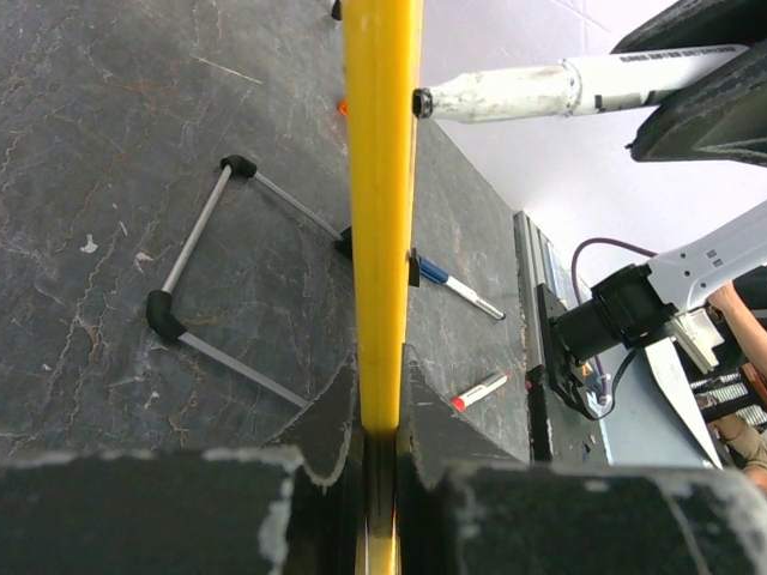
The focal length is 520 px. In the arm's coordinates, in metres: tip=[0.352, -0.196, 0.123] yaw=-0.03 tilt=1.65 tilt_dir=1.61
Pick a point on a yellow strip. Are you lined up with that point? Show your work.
Yellow strip: pixel (386, 240)
Going straight down, the gripper lands at: (382, 353)
Gap right in the image: about -0.052 m
Gap up in the image: about -0.046 m (measured parallel to the ground, though from here the point appears above the landing spot)
Image right, in the arm's axes = (cos(yaw), sin(yaw)) = (cos(-0.03), sin(-0.03)) = (1.000, -0.030)
Image up, in the arm's axes = (-sin(yaw), cos(yaw)) = (0.030, 1.000)
Move = gap right * image right + gap up * image up = -0.052 * (1.000, -0.030) + (-0.046) * (0.030, 1.000) = (-0.053, -0.044) m
Target = tip + move = (0.352, -0.196) + (-0.053, -0.044) = (0.299, -0.240) m
Distance to move = sqrt((-0.053)^2 + (-0.044)^2) = 0.069 m
Lined up (within 0.02 m)? 0.069 >= 0.02, so no
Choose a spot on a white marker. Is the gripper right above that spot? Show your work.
White marker: pixel (591, 84)
Going straight down, the gripper lands at: (382, 353)
Gap right in the image: about -0.027 m (measured parallel to the ground, though from here the point appears right of the landing spot)
Gap up in the image: about -0.006 m (measured parallel to the ground, though from here the point appears above the landing spot)
Image right, in the arm's axes = (cos(yaw), sin(yaw)) = (cos(-0.03), sin(-0.03)) = (1.000, -0.030)
Image up, in the arm's axes = (-sin(yaw), cos(yaw)) = (0.030, 1.000)
Move = gap right * image right + gap up * image up = -0.027 * (1.000, -0.030) + (-0.006) * (0.030, 1.000) = (-0.027, -0.005) m
Target = tip + move = (0.352, -0.196) + (-0.027, -0.005) = (0.325, -0.201) m
Distance to move = sqrt((-0.027)^2 + (-0.005)^2) = 0.027 m
Lined up (within 0.02 m)? 0.027 >= 0.02, so no
